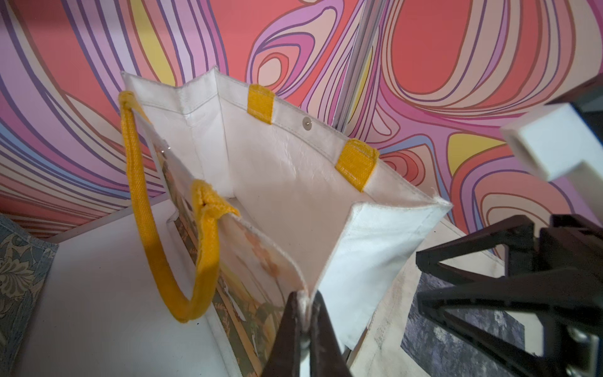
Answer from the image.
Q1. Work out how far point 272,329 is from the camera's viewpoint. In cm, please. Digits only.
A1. 14.0

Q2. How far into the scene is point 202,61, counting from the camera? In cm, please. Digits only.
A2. 36.0

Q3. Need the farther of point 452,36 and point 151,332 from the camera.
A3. point 452,36

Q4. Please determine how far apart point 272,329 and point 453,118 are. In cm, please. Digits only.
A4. 53.2

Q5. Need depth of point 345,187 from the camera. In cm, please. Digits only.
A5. 21.0

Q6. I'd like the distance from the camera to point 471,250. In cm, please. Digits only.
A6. 17.1

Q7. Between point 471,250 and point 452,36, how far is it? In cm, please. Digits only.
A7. 44.2

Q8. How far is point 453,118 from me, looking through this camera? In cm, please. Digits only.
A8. 46.7

